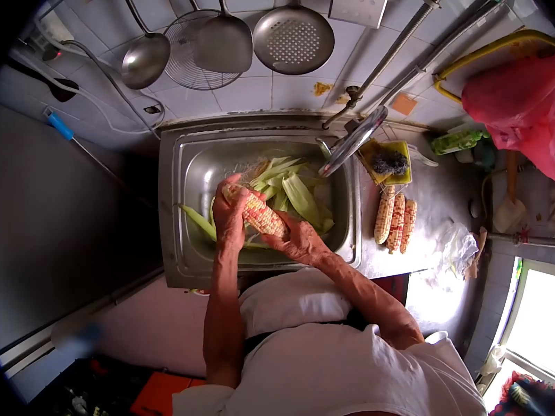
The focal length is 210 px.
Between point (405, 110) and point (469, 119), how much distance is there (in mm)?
265

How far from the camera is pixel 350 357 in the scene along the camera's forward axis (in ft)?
0.696

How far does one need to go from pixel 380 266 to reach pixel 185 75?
756 mm

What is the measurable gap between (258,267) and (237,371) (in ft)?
1.238

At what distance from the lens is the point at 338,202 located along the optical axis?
0.731 m

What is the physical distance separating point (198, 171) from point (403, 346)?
0.784 metres

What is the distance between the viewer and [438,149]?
63.6 cm

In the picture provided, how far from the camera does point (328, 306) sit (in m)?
0.382

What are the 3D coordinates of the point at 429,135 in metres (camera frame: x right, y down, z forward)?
(0.608, -0.303, 0.670)

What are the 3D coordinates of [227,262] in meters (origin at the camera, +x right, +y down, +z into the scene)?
(-0.099, 0.105, 0.401)

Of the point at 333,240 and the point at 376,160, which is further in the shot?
the point at 333,240

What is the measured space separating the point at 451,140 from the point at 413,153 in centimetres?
16.8

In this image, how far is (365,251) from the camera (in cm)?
64.8

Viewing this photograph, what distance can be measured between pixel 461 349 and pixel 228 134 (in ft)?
5.140

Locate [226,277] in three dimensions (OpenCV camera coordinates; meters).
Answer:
(-0.103, 0.134, 0.396)

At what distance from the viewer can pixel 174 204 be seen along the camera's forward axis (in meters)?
0.622

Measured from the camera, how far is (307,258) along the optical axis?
1.331 ft

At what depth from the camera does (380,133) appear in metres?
0.515

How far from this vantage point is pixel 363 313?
37.5cm
